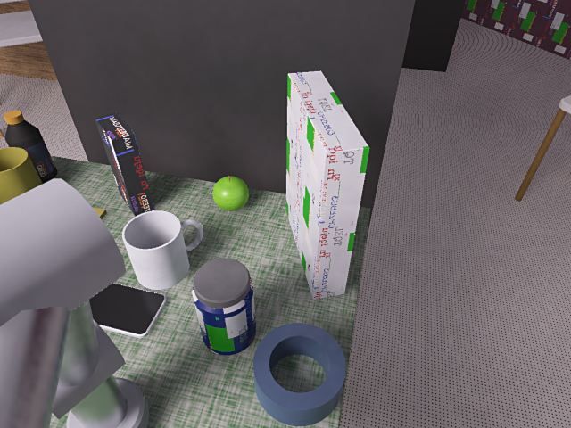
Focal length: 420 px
Operator: Which is more close to camera, the box at column 126, row 162 or the jar at column 225, row 306?
A. the jar
B. the box
Robot: A
Operator: Which is more close to camera, the spot at column 16, row 191 or the mug at column 161, row 259?
A. the spot at column 16, row 191
B. the mug at column 161, row 259
Robot: B
Operator: Which is more close to camera, the spot at column 119, row 240 or the spot at column 340, row 251?
A. the spot at column 340, row 251
B. the spot at column 119, row 240
Robot: A
Operator: Which is more close to camera, the spot at column 6, row 381 or the spot at column 424, row 199?
A. the spot at column 424, row 199
B. the spot at column 6, row 381
Robot: B
Operator: In this picture, how far from the camera is the spot at column 292, row 209?
A. 34.4 centimeters
B. 154.6 centimeters
C. 327.6 centimeters
D. 72.9 centimeters
Robot: D
